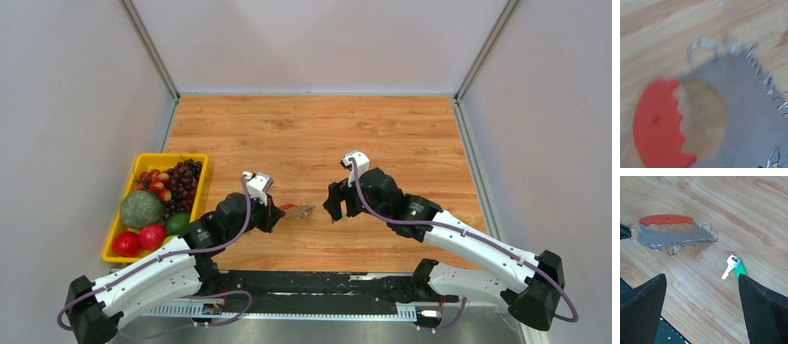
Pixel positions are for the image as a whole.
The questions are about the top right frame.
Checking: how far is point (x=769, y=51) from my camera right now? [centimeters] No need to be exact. 30 cm
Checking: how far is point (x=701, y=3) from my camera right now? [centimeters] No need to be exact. 30 cm
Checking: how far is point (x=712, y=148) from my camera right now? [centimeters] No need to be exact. 27 cm
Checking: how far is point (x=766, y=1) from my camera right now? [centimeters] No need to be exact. 32 cm
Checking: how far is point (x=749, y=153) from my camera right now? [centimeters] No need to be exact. 17 cm
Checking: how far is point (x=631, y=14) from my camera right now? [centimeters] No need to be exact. 29 cm
